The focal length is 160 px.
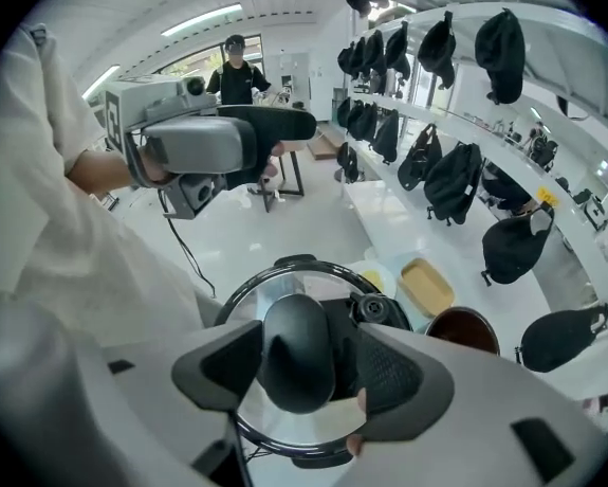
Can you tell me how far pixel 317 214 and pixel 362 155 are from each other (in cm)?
72.7

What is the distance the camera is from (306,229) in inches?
58.94

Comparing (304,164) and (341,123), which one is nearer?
(341,123)

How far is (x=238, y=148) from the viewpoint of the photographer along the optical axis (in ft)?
0.219

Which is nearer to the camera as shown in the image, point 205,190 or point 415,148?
point 205,190

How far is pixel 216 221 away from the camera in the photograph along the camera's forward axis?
5.461 ft

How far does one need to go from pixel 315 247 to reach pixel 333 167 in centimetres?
148.7

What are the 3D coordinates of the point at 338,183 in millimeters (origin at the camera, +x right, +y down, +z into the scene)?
(441, -768, 1946)

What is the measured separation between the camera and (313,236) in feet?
4.717

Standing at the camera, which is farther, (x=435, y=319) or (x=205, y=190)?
(x=435, y=319)

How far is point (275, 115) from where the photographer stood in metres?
0.123

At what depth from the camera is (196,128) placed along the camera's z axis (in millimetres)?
61

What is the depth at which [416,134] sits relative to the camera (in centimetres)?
52.4

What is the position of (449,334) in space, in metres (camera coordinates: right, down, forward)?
(0.366, 0.228, 0.278)

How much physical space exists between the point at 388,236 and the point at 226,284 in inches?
51.79

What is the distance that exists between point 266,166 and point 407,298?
1.502 ft

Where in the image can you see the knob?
(294, 378)

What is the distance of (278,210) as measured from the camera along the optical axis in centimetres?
169.0
